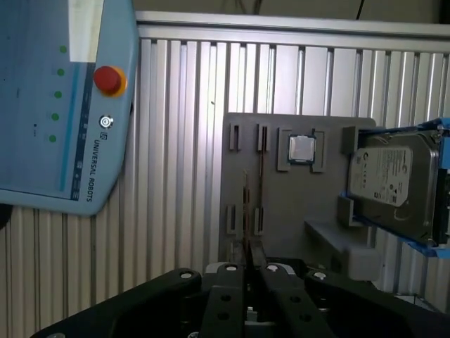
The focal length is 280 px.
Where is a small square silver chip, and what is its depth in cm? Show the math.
Position in the image: (302, 144)
Opposite edges: (301, 163), (302, 135)
Size in pixels = sqrt((302 - 301)^2 + (163 - 135)^2) = 28 px
Real size ≈ 3.6 cm
Distance = focal length * real size / size in pixels = 280 * 3.6 / 28 = 36.0 cm
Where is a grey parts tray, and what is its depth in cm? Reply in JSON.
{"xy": [302, 191], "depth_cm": 37.9}
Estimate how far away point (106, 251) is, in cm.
39.0
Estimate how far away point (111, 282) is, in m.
0.394
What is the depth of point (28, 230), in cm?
38.7
